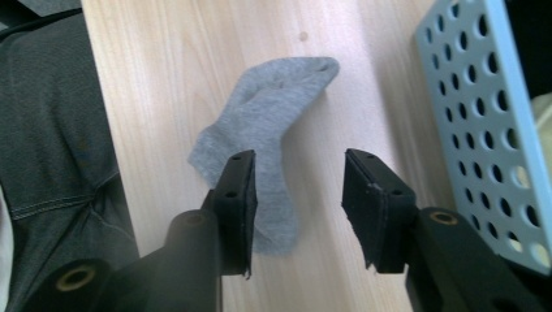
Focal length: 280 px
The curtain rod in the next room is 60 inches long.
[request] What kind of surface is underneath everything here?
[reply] A light wooden tabletop
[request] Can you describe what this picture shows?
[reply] A black two-fingered gripper is held over a crumpled grey piece of fabric, possibly a sock, on a light wooden surface, with a light blue perforated basket on the right and someone's dark trousers on the left.
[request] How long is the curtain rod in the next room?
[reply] The curtain rod is 60 inches long.
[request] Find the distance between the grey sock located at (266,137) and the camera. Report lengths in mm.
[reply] 163 mm
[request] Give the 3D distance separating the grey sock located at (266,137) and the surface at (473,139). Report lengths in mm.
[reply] 106 mm
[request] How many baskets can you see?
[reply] One
